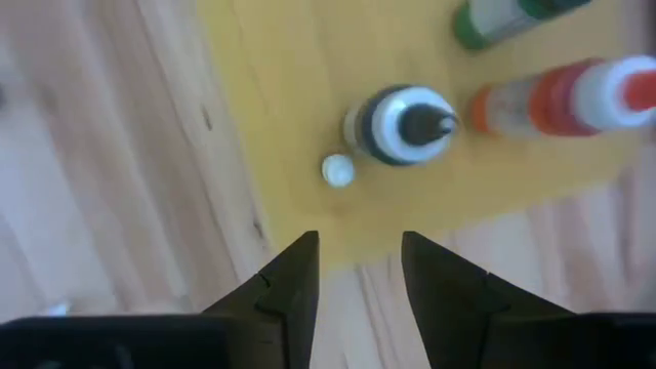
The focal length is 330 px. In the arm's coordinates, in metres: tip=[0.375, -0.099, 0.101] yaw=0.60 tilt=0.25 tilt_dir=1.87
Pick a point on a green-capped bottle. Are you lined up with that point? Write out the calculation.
Green-capped bottle: at (490, 19)
Going straight down, the gripper lands at: (333, 193)
Gap right in the picture: about 0.083 m
Gap up in the picture: about 0.100 m
Picture right, in the arm's axes = (cos(yaw), sin(yaw)) = (cos(0.60), sin(0.60)) = (0.825, 0.565)
Picture up, in the arm's axes = (-sin(yaw), cos(yaw)) = (-0.565, 0.825)
Move = gap right * picture right + gap up * picture up = 0.083 * (0.825, 0.565) + 0.100 * (-0.565, 0.825) = (0.012, 0.129) m
Goal = tip + move = (0.375, -0.099) + (0.012, 0.129) = (0.387, 0.030) m
Length of the move = sqrt(0.012^2 + 0.129^2) = 0.130 m
Lined up (within 0.02 m)? 0.130 >= 0.02, so no
